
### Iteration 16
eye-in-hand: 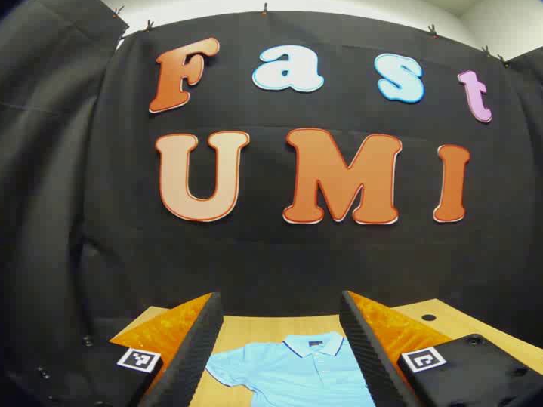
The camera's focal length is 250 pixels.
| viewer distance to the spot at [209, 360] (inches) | 19.1 |

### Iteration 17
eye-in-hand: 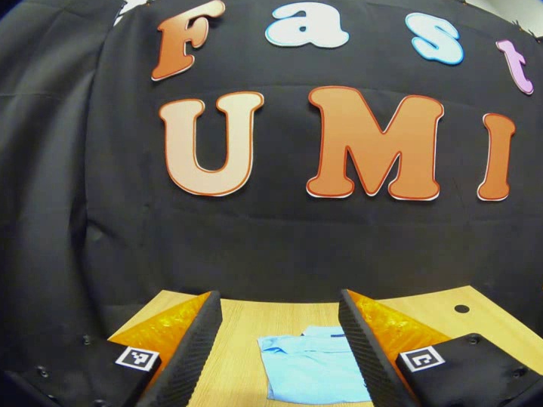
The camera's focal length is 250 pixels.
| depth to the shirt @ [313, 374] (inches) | 14.9 |
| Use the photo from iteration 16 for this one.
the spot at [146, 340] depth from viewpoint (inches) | 3.3 |
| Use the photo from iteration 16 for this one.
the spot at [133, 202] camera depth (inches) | 29.8 |
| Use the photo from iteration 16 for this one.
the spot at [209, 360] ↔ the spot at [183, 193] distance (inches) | 22.6 |
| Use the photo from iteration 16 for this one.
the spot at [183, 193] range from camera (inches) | 29.6 |
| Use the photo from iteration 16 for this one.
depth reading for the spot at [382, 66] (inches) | 26.1 |
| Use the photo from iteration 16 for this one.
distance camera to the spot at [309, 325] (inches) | 27.7 |
